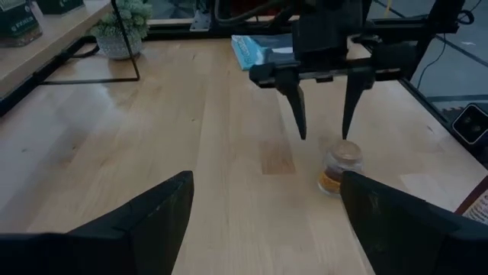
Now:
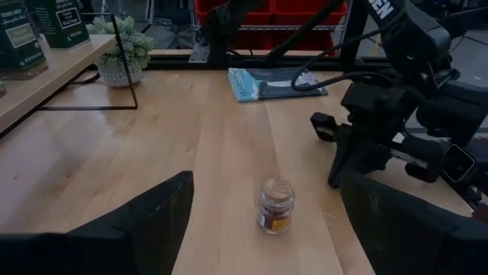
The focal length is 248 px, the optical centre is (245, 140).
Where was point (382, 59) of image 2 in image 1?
[393, 20]
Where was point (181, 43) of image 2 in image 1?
[182, 15]
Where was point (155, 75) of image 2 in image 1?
[155, 46]
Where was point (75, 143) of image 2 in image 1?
[79, 116]
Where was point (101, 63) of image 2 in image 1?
[99, 34]
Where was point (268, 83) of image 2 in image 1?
[274, 50]
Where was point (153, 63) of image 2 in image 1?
[153, 33]
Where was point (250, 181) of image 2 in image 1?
[257, 148]
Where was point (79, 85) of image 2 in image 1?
[79, 59]
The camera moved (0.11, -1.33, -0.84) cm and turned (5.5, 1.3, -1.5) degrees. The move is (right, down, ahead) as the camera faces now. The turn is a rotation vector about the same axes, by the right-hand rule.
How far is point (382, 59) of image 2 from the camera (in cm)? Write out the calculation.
In image 1: (393, 20)
Lens distortion: small
Without the rotation = (393, 20) rotated by (-5.5, -1.3, 1.5) degrees = (383, 53)
Shift in y = 53 - 59 = -6 px, too small to triangulate
Depth ≈ 71.2 cm
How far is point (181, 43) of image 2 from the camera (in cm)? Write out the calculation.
In image 1: (182, 15)
Lens distortion: small
Without the rotation = (182, 15) rotated by (-5.5, -1.3, 1.5) degrees = (182, 41)
Shift in y = 41 - 43 = -2 px, too small to triangulate
Depth ≈ 306.3 cm
